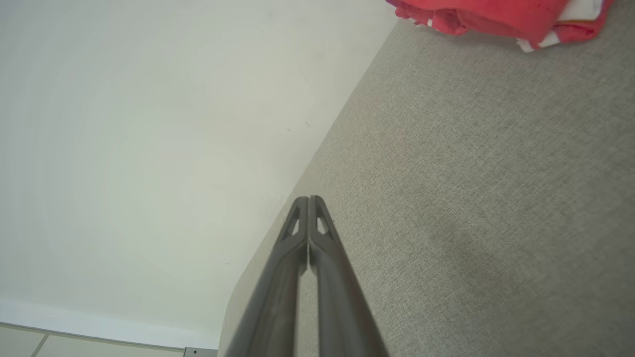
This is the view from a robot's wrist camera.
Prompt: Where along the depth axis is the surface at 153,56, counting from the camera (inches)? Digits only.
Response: 18.1

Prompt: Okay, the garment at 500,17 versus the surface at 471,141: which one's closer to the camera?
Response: garment at 500,17

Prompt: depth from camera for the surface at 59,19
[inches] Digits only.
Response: 15.9

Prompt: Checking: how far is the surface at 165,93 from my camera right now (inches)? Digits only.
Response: 19.7

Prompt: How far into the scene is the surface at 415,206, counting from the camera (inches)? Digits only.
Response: 7.7

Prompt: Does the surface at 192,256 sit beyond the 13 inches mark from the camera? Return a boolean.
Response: true

